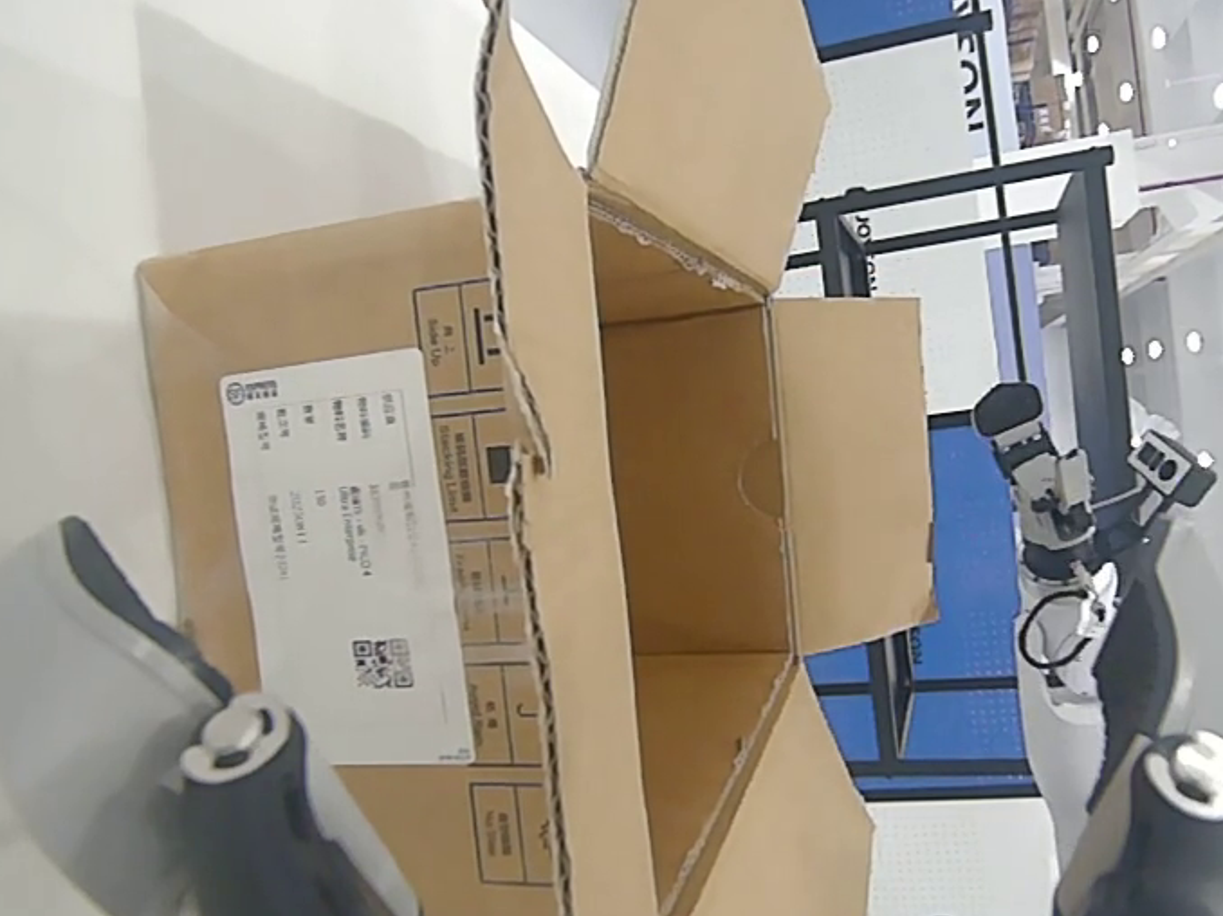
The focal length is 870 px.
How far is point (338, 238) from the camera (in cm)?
25.5
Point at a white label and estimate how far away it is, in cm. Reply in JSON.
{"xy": [325, 446], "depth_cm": 26.4}
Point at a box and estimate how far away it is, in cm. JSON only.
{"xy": [430, 419], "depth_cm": 25.5}
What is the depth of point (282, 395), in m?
0.27
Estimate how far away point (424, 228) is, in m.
0.25
